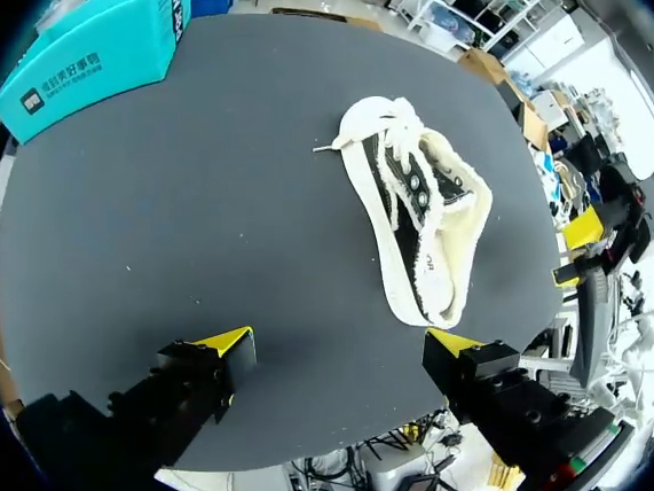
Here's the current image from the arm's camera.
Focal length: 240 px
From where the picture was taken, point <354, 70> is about 301 millimetres away.
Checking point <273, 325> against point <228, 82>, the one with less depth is point <273, 325>.
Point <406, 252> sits 204 millimetres from the camera.
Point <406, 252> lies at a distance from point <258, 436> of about 227 millimetres.
